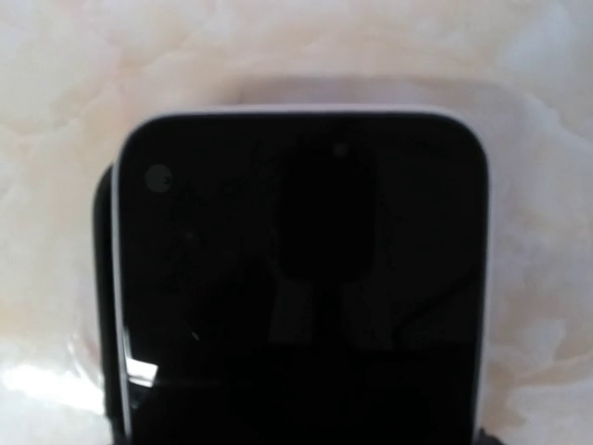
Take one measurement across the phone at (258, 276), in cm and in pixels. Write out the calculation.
Real size ~ 9.0 cm
Endpoints: (99, 276), (485, 276)
Size in pixels = 485 - 99 = 386 px
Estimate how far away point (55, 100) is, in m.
0.112
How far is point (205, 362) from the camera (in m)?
0.103
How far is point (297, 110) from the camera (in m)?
0.096
